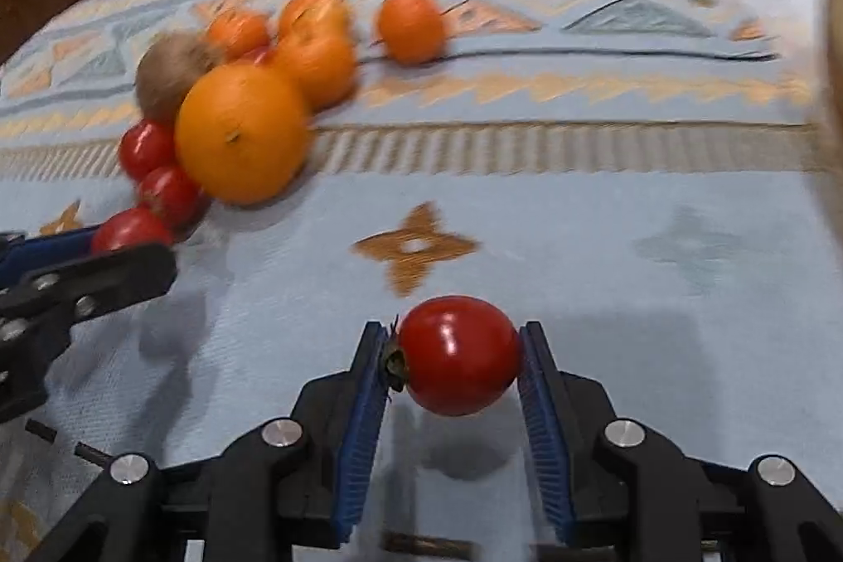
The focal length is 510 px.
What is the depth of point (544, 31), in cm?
26.7
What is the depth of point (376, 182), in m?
0.209
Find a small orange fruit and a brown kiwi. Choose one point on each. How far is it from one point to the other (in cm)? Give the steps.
Small orange fruit: at (409, 25), depth ≈ 24.2 cm
Brown kiwi: at (175, 59), depth ≈ 21.3 cm
Difference in the image plane ≈ 11.3 cm
Depth difference = 24.2 - 21.3 = 2.9 cm
Straight-line distance = √(difference in the image plane² + depth difference²) = √(11.3² + 2.9²) = 11.7 cm
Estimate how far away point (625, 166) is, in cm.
19.7
